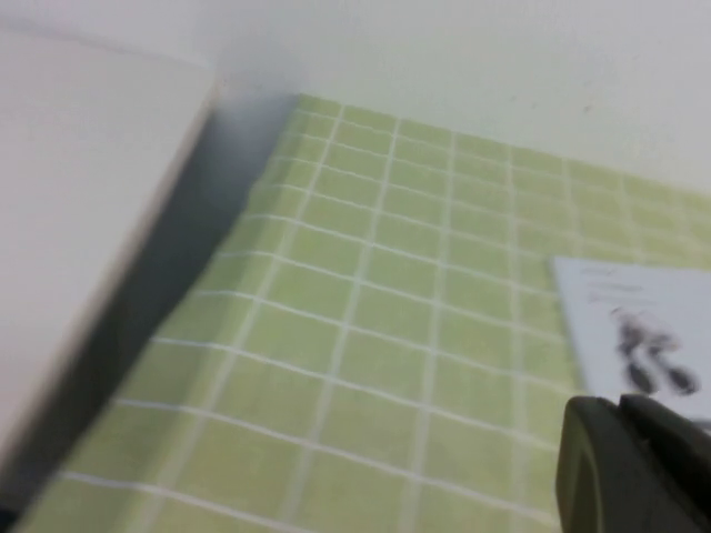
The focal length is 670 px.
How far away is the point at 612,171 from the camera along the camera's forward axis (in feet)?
1.888

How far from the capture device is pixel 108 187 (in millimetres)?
383

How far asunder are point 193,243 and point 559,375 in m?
0.402

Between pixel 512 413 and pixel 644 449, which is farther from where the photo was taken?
pixel 512 413

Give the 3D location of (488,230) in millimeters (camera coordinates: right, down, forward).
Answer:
(91, -29, 445)

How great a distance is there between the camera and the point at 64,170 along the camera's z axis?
0.386 metres

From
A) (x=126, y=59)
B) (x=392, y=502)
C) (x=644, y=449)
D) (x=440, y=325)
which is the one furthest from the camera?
(x=126, y=59)

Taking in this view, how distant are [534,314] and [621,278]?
91 mm

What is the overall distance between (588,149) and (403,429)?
37.4 centimetres

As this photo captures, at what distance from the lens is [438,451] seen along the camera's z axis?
0.287m

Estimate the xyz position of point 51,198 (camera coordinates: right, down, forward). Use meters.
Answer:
(-0.161, -0.041, 0.363)

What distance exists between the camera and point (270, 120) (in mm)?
567

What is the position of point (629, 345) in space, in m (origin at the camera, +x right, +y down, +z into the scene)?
(0.157, 0.041, 0.382)

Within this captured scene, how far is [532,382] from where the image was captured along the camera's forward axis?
33.8cm

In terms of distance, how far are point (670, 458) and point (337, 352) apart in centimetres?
23.5

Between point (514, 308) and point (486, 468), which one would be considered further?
point (514, 308)

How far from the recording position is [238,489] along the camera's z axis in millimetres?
248

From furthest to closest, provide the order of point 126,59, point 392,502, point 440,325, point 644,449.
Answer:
point 126,59 → point 440,325 → point 392,502 → point 644,449

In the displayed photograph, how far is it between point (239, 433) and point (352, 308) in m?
0.103

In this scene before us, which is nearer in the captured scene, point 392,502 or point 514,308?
point 392,502

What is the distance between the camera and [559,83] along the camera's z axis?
539 millimetres

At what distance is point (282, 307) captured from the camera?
1.099ft

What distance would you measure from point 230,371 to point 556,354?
176 mm
